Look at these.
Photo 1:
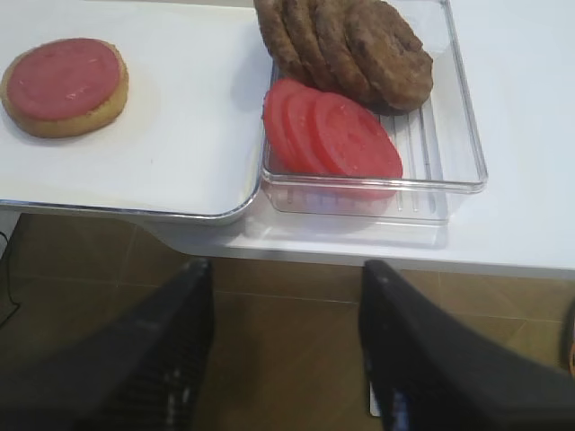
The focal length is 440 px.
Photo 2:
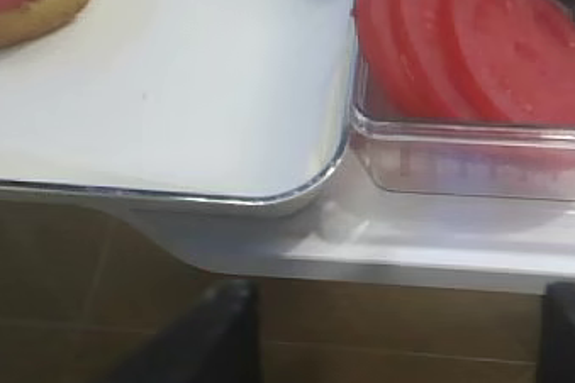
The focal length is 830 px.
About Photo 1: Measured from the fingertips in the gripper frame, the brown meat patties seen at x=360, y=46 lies 0.05 m to the right, 0.06 m up and 0.21 m forward.
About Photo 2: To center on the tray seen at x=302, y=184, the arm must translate left.
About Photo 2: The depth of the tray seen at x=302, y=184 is 0.27 m.
